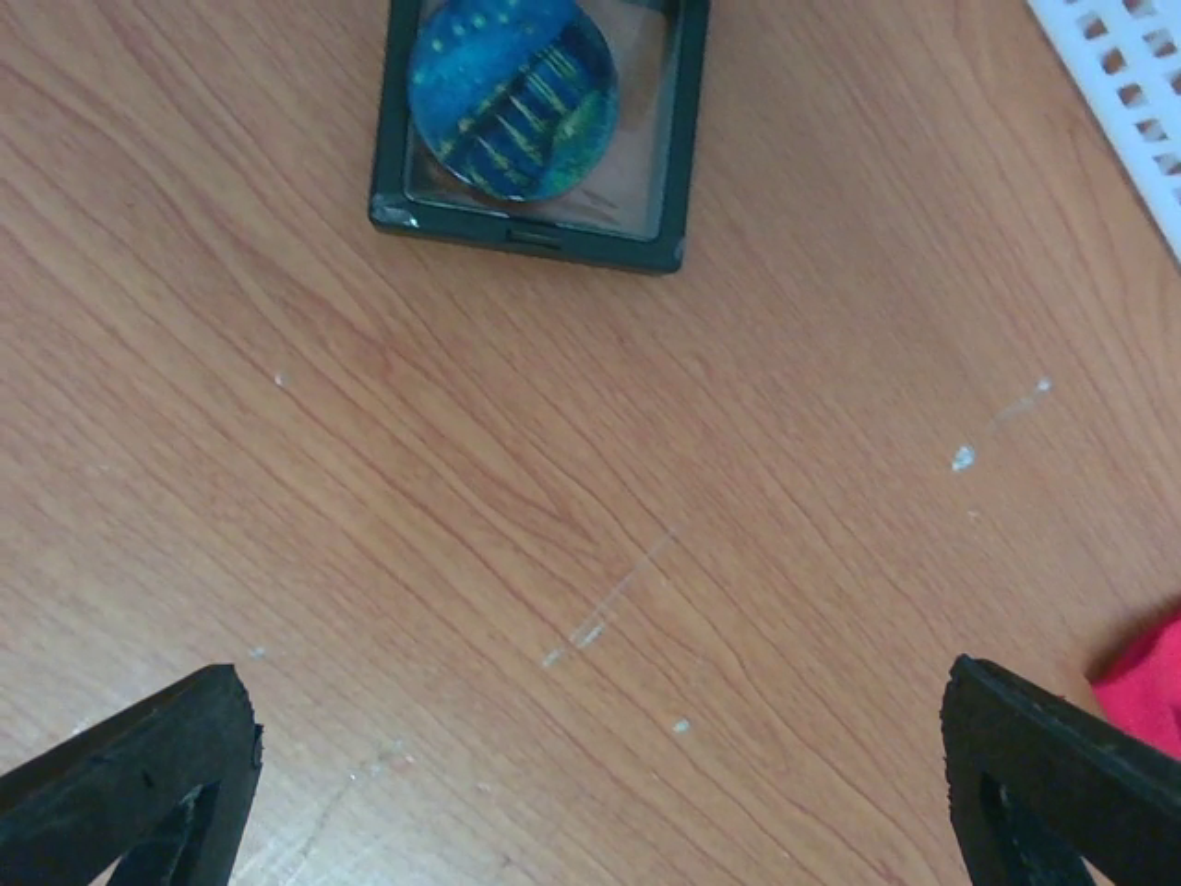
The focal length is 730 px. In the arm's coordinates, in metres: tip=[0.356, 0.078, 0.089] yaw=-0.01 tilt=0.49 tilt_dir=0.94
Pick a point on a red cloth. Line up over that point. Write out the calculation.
Red cloth: pixel (1137, 693)
Spot straight below the gripper: (496, 581)
Error right in the image: about 0.191 m
Error up in the image: about -0.044 m
Image right, in the arm's axes = (cos(yaw), sin(yaw)) = (cos(-0.01), sin(-0.01)) = (1.000, -0.010)
Image up, in the arm's axes = (-sin(yaw), cos(yaw)) = (0.010, 1.000)
Move = error right * image right + error up * image up = 0.191 * (1.000, -0.010) + (-0.044) * (0.010, 1.000) = (0.191, -0.046) m
Target = tip + move = (0.356, 0.078) + (0.191, -0.046) = (0.547, 0.032) m
Length of the move = sqrt(0.191^2 + (-0.046)^2) = 0.196 m
Lined up to begin with (within 0.02 m)? 0.196 >= 0.02, so no
